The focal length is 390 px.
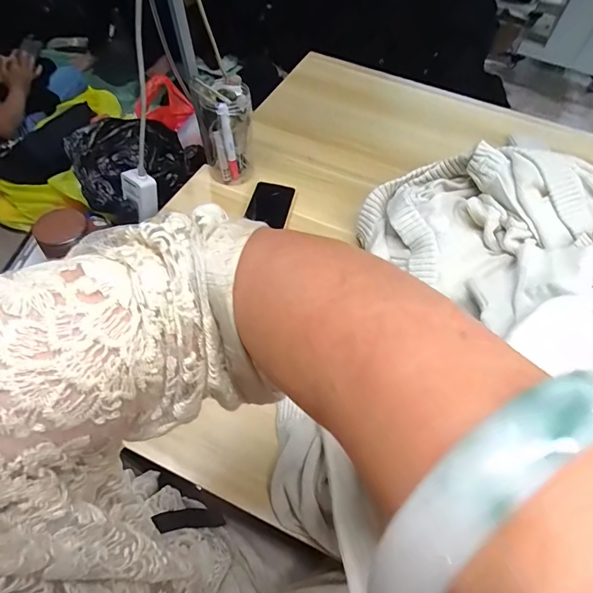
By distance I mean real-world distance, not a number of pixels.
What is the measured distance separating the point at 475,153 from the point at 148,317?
55.1 centimetres

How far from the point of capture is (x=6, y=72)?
1.46 metres

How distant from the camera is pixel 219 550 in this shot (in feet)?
1.45

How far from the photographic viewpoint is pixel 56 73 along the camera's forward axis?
4.895 ft

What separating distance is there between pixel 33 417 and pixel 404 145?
92.3 cm

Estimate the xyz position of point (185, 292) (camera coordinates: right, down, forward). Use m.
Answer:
(-0.049, -0.002, 0.174)

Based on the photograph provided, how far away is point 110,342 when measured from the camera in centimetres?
16.1

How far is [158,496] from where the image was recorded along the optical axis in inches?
17.73

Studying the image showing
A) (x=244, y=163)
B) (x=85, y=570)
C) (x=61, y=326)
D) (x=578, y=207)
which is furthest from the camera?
(x=244, y=163)

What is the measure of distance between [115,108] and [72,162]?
0.35 meters

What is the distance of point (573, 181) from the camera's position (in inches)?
21.56

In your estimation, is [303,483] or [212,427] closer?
[303,483]

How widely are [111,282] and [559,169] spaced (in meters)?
0.61

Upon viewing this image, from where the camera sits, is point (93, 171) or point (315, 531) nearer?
point (315, 531)

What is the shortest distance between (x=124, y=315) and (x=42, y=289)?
0.112 ft

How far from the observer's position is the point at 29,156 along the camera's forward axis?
2.418 ft

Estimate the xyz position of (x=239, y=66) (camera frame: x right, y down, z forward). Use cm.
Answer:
(-34.8, -140.8, 243.6)

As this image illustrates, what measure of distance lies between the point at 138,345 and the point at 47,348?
1.29 inches

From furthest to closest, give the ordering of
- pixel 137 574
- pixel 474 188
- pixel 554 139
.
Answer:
pixel 554 139 > pixel 474 188 > pixel 137 574

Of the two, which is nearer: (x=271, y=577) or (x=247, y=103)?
(x=271, y=577)

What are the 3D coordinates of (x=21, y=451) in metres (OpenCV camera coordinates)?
(-0.108, 0.061, 0.154)

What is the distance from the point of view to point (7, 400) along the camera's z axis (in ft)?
0.48

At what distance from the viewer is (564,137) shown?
892 millimetres
